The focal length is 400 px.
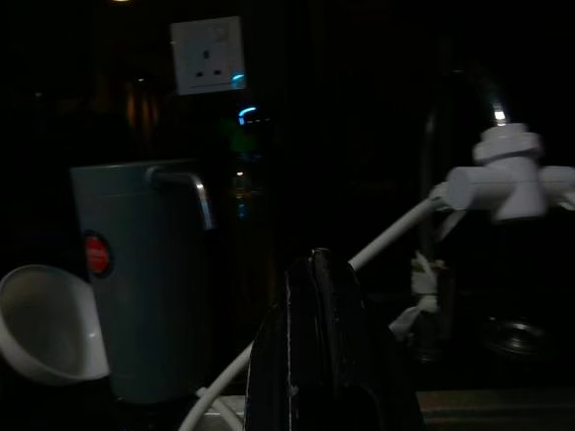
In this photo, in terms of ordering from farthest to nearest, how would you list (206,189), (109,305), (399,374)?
1. (109,305)
2. (206,189)
3. (399,374)

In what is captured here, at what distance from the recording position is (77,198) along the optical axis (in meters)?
0.363

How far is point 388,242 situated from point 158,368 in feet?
0.812

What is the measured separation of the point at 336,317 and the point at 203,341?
0.364 meters

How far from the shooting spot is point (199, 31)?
1.445 ft

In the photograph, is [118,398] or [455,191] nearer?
[455,191]

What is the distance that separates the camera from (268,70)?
0.449m

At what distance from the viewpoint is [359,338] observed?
7.1 centimetres

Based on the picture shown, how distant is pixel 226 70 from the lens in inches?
17.66

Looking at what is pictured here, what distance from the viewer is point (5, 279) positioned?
398mm

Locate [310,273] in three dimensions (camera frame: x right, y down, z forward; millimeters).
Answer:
(5, 13, 88)

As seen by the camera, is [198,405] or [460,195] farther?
[198,405]

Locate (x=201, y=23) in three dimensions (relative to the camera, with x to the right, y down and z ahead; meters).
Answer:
(-0.097, -0.216, 0.439)

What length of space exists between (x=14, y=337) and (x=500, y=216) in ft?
1.359

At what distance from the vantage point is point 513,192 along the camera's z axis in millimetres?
234

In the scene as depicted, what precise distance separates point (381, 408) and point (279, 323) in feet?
0.088

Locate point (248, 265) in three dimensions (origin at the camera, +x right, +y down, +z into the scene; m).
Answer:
(-0.040, 0.050, 0.405)

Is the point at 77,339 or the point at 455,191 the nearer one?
the point at 455,191

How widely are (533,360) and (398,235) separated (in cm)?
25.4

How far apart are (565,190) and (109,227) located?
1.133ft

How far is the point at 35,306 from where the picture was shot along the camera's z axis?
1.431ft

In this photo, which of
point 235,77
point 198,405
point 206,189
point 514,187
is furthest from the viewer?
point 235,77

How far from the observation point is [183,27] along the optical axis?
1.445 feet
